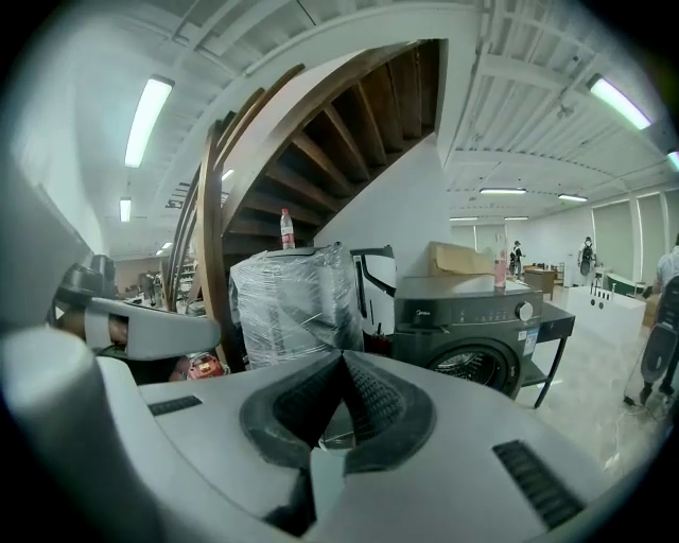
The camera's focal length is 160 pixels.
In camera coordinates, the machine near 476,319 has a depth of 0.45m.
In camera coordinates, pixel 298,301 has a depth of 0.72m.
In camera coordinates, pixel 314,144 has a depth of 1.02m.
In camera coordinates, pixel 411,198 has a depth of 1.71m.
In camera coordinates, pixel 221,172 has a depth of 1.01m.
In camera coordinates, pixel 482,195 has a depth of 2.99m.
